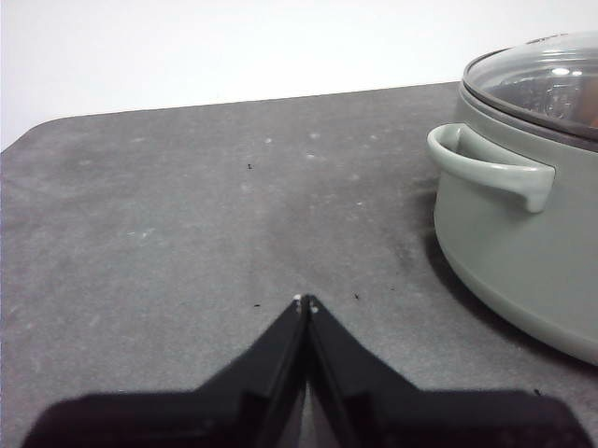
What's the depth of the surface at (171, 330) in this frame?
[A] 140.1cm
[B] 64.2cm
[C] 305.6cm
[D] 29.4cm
[D] 29.4cm
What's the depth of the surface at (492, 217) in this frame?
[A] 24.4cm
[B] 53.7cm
[A] 24.4cm
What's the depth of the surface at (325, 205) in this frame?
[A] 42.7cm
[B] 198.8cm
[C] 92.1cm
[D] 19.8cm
[A] 42.7cm
